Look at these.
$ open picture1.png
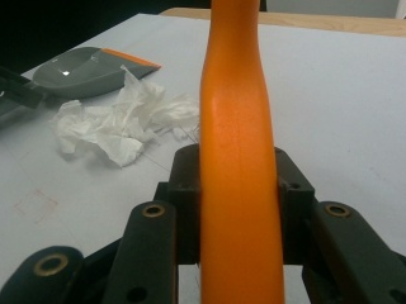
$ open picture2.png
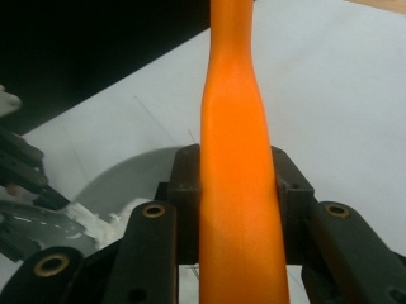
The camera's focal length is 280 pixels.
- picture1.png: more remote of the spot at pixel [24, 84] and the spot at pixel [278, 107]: The spot at pixel [24, 84].
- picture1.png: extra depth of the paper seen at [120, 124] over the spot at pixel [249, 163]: 202mm.
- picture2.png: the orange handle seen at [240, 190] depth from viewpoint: 79mm.
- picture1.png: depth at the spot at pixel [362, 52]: 326mm.
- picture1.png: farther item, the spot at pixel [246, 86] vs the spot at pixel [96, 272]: The spot at pixel [246, 86].
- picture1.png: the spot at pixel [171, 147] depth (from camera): 274mm.
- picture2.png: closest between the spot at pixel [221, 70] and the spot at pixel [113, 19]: The spot at pixel [221, 70].
